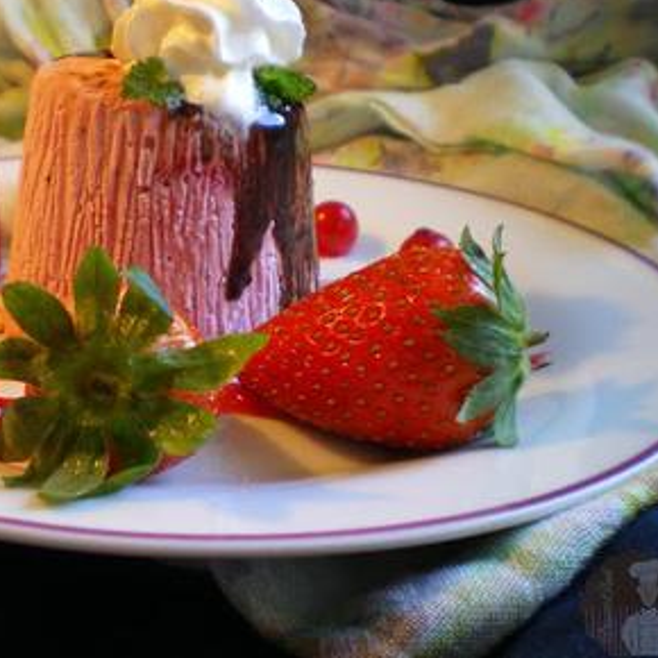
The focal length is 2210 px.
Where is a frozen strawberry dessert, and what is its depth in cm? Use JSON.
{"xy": [178, 146], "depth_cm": 40.9}
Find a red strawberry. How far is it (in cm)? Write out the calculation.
Location: (405, 350)
Edges: (241, 380), (541, 334)
Span in pixels = sqrt((541 - 241)**2 + (380 - 334)**2) = 304 px
Real span ~ 5.0 cm
Depth = focal length * real span / span in pixels = 2210 * 5.0 / 304 = 36.3 cm
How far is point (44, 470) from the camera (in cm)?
34.4
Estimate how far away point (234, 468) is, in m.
0.371
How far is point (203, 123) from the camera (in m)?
0.407
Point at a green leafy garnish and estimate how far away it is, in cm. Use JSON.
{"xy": [103, 382], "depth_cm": 34.6}
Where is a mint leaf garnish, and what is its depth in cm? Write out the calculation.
Location: (282, 87)
Edges: (255, 80), (314, 91)
Span in pixels = sqrt((314 - 255)**2 + (91 - 80)**2) = 60 px
Real span ~ 1.1 cm
Depth = focal length * real span / span in pixels = 2210 * 1.1 / 60 = 40.5 cm
